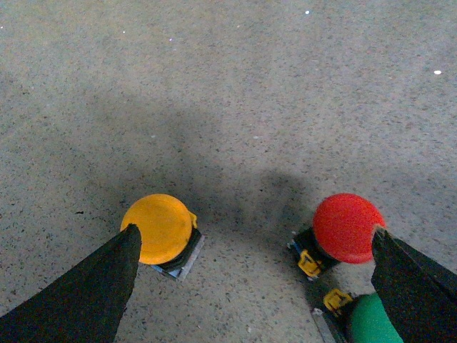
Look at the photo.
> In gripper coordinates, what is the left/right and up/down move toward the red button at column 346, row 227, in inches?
right 2.0 inches and down 1.1 inches
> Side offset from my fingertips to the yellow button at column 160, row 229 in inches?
left 1.7 inches
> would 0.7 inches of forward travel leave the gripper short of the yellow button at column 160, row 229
yes
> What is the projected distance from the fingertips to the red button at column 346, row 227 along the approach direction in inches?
1.4 inches
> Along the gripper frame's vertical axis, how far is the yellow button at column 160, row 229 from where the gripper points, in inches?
down 1.1 inches
